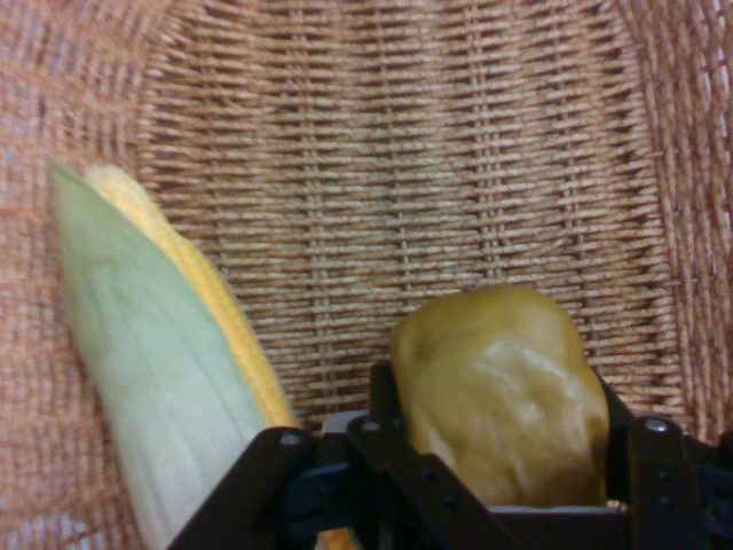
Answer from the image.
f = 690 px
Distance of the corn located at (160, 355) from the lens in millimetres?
197 millimeters
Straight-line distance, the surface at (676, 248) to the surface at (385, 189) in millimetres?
97 millimeters
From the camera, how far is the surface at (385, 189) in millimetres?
237 millimeters
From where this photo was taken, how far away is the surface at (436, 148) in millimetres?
237 millimeters
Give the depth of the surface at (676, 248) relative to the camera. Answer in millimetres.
226 millimeters
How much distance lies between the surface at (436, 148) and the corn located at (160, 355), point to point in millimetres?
113 millimeters
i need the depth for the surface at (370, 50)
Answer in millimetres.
242 millimeters
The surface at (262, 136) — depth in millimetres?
243 millimeters
